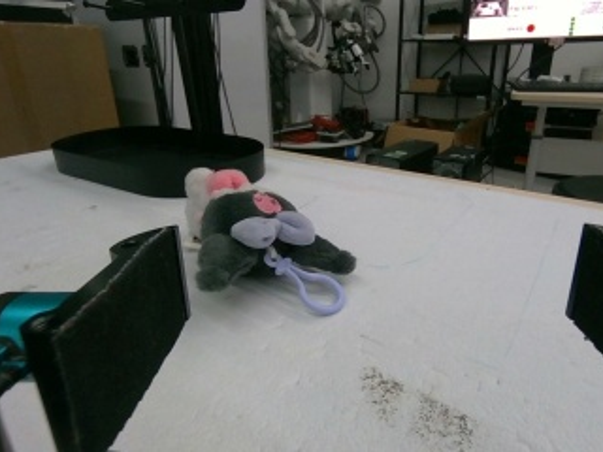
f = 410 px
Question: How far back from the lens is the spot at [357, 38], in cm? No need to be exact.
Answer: 299 centimetres

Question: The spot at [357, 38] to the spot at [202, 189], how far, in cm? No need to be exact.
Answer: 306 centimetres

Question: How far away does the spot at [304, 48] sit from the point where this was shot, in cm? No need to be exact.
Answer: 281 centimetres

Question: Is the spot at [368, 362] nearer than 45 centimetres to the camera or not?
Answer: yes

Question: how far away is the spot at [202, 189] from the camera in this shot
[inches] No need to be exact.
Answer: 11 inches

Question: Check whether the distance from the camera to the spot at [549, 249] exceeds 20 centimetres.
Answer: yes

